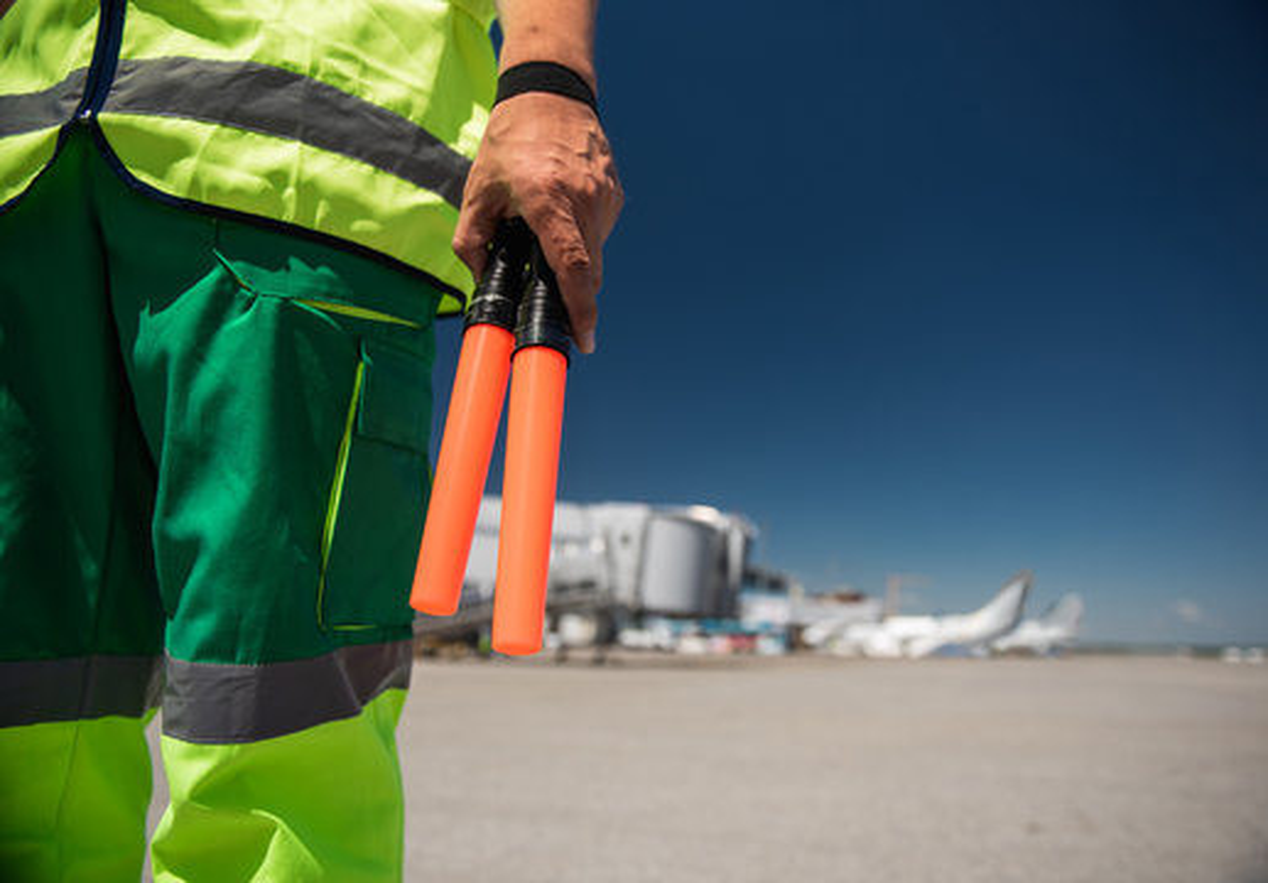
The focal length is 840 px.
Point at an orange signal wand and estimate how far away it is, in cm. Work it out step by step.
Pixel: (533, 464)
Opposite edges: (513, 651), (538, 248)
Span in the image = √((538 - 513)² + (651 - 248)²) = 404 px
Real span ≈ 23.4 cm
Distance from the camera = focal length × real span / span in the image = 840 × 23.4 / 404 = 48.7 cm
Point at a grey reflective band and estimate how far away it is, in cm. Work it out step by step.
Pixel: (288, 114)
Opposite edges: (121, 69), (469, 163)
Span in the image = √((469 - 121)² + (163 - 69)²) = 360 px
Real span ≈ 26.2 cm
Distance from the camera = focal length × real span / span in the image = 840 × 26.2 / 360 = 61.1 cm
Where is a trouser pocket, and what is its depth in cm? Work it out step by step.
Pixel: (378, 491)
Opposite edges: (359, 626), (398, 347)
Span in the image = √((398 - 359)² + (626 - 347)²) = 282 px
Real span ≈ 20.6 cm
Distance from the camera = focal length × real span / span in the image = 840 × 20.6 / 282 = 61.4 cm
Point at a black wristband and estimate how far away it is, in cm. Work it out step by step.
Pixel: (545, 82)
Opposite edges: (499, 77), (592, 89)
Span in the image = √((592 - 499)² + (89 - 77)²) = 94 px
Real span ≈ 6.7 cm
Distance from the camera = focal length × real span / span in the image = 840 × 6.7 / 94 = 59.9 cm
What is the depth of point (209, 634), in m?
0.549
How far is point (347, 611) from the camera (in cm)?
59.1
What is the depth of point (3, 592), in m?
0.585
